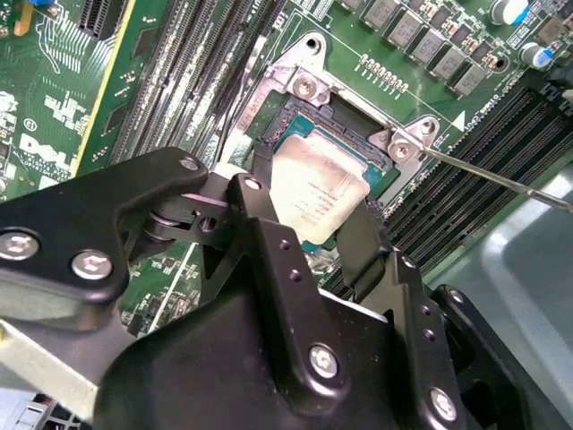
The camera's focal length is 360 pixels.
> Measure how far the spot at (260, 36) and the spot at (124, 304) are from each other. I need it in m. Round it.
approx 0.16 m
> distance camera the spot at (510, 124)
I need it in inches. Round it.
6 in or so.
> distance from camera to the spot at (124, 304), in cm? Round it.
Somewhere near 20 cm.
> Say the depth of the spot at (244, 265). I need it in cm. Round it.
It's 9 cm away.
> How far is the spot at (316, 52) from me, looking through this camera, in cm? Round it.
13 cm.
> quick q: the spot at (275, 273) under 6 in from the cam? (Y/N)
Y
